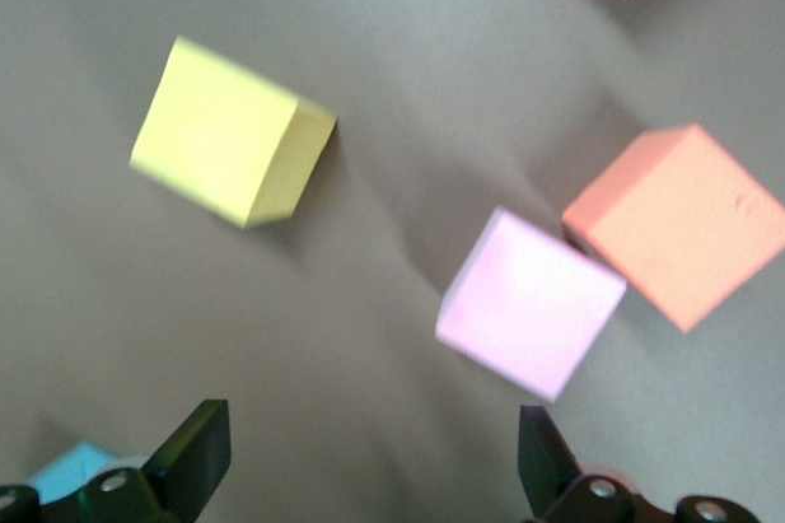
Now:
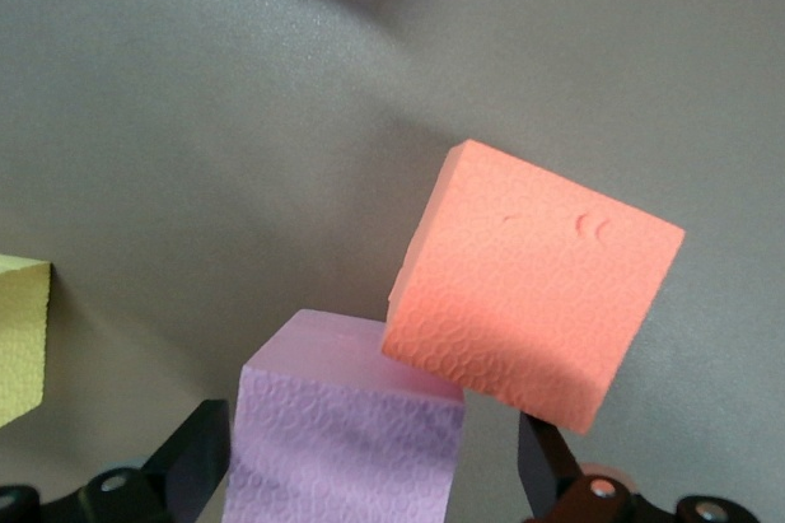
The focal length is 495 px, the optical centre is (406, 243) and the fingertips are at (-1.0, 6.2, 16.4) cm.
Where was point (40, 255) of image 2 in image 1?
[332, 106]
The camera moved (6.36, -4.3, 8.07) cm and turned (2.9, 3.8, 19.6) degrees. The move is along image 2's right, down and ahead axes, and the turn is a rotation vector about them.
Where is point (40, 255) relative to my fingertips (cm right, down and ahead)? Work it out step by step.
In image 1: (332, 106)
Lens distortion: small
Without the rotation = (332, 106) rotated by (-2.9, -3.8, -19.6) degrees = (262, 169)
Disparity in x = 262 - 40 = 222 px
Pixels from centre = 262 - 406 = -144 px
Depth = (focal length * move right - pixels from centre * move ahead) / disparity = (495 * 6.36 - (-144) * 8.07) / 222 = (3148.2 - (-1162.08)) / 222 = 4310.28 / 222 = 19.4 cm
Right of the camera ≈ -14.5 cm
Down from the camera ≈ 0.5 cm
From the fingertips = (right, down, depth) - fingertips = (-14.5, 0.5, 19.4) - (-1.0, 6.2, 16.4) = (-13.5, -5.7, 3.0) cm
Between the fingers? no
